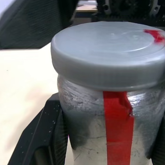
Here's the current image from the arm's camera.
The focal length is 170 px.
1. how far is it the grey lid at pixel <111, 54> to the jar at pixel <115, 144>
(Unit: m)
The segment joining the grey lid at pixel <111, 54> and the jar at pixel <115, 144> has a length of 0.034 m.
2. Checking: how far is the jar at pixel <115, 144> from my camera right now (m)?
Along the camera's viewing axis, the jar at pixel <115, 144> is 0.063 m out.
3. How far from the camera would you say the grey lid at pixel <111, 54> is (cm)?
Relative to the camera, the grey lid at pixel <111, 54> sits at a depth of 5.7 cm.
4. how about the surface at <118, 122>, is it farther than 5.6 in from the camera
No
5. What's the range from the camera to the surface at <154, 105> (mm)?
In camera coordinates, the surface at <154, 105> has a depth of 58 mm.
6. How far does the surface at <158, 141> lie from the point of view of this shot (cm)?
The camera is separated from the surface at <158, 141> by 7.0 cm.
